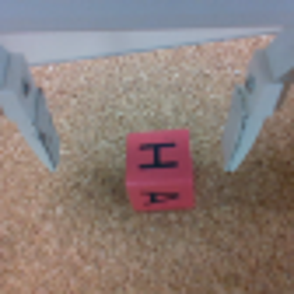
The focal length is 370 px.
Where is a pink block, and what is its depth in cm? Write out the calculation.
Pixel: (159, 166)
Endpoints: (161, 131), (161, 208)
Size in the image = 208 - 131 = 77 px
Actual size ~ 4.3 cm
Distance from the camera = focal length * actual size / size in the image = 370 * 4.3 / 77 = 20.7 cm
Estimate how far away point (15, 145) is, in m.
0.257
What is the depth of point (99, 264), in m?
0.204
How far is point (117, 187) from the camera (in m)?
0.230
